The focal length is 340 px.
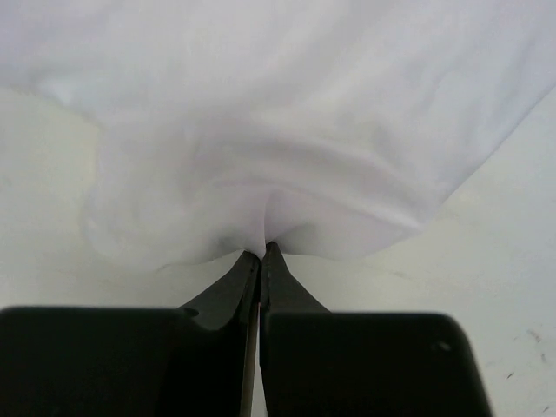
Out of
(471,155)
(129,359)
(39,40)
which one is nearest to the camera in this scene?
(129,359)

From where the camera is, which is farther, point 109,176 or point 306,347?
point 109,176

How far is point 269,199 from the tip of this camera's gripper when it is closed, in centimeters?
4.6

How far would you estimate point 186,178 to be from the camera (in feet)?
0.606

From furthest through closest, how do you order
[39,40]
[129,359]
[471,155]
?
[471,155]
[39,40]
[129,359]

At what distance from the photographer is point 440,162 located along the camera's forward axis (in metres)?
0.186

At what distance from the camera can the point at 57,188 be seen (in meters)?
0.186

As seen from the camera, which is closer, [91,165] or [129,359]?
[129,359]

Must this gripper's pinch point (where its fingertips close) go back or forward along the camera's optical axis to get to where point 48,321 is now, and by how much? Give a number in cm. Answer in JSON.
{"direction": "back", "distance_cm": 11.6}

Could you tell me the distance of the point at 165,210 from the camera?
190mm

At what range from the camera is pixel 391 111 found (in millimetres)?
176

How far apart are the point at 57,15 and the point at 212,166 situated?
98mm

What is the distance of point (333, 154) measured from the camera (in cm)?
18.1

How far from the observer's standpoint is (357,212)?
0.631 ft

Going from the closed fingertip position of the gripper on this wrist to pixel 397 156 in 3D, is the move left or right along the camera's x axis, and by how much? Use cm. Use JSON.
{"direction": "right", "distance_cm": 7.1}

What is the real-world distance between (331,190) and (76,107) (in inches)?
5.48

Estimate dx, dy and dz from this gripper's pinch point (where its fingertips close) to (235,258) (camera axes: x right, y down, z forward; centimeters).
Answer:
(-1.9, 1.0, 5.4)

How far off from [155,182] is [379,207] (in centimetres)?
12.5

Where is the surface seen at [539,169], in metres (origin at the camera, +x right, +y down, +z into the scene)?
(0.150, -0.025, 0.193)

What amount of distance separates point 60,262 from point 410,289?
0.711ft

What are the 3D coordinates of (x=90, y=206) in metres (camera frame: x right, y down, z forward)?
(-0.105, -0.004, 0.189)

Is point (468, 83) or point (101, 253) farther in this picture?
point (101, 253)

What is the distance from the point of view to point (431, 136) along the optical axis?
0.592 ft

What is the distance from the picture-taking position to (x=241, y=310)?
0.257ft

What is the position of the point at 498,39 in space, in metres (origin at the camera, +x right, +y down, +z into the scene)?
(0.110, -0.087, 0.168)

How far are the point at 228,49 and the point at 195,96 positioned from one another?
2.8 cm
